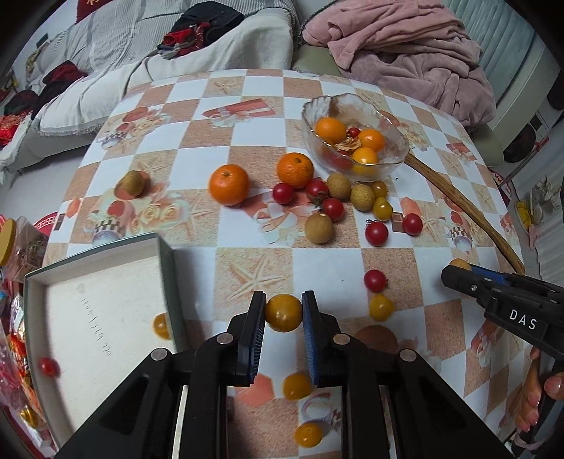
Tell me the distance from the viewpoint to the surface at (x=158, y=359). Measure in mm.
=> The depth is 63 mm.
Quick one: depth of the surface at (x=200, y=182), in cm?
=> That's 21.1 cm.
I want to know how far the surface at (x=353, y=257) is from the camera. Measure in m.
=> About 0.195 m.
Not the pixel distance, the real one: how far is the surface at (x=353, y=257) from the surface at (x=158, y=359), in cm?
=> It comes to 17.5 cm.
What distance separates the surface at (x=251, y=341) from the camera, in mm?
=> The surface at (x=251, y=341) sits about 79 mm away.
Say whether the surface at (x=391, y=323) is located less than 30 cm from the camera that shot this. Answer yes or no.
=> Yes.
